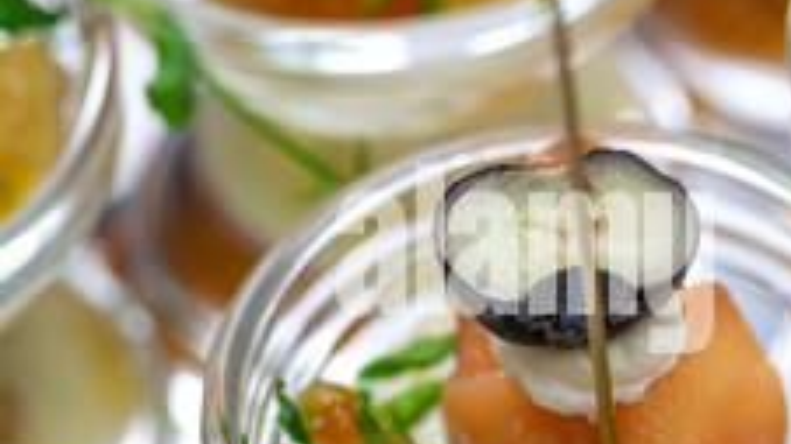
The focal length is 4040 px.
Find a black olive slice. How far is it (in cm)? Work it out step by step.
Position in the image: (544, 246)
Edges: (442, 260), (698, 232)
Size in the image = √((698 - 442)² + (260 - 232)²) = 258 px
Actual size ≈ 2.2 cm
Distance from the camera = focal length × actual size / size in the image = 4040 × 2.2 / 258 = 34.4 cm
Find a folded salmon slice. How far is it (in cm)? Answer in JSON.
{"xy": [659, 442], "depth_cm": 35.3}
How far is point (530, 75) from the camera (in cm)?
43.1
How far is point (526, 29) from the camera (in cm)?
42.3
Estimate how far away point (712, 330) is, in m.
0.362
